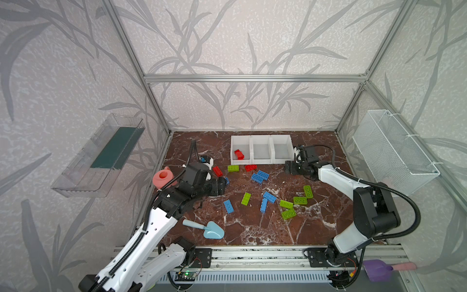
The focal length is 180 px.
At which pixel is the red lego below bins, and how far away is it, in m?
(249, 168), 1.021 m
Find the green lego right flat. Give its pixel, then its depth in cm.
(297, 200), 89.6 cm
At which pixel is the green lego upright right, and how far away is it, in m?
(309, 195), 0.916 m
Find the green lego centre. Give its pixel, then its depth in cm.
(245, 201), 90.8 cm
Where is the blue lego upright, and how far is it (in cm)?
(264, 206), 87.1 cm
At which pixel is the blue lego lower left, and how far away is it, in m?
(228, 205), 0.898 m
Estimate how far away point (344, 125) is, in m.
1.201
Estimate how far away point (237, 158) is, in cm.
103.9
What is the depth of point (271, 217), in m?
0.864
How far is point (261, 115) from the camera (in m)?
1.184
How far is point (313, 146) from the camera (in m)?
0.743
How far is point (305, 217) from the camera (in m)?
0.864
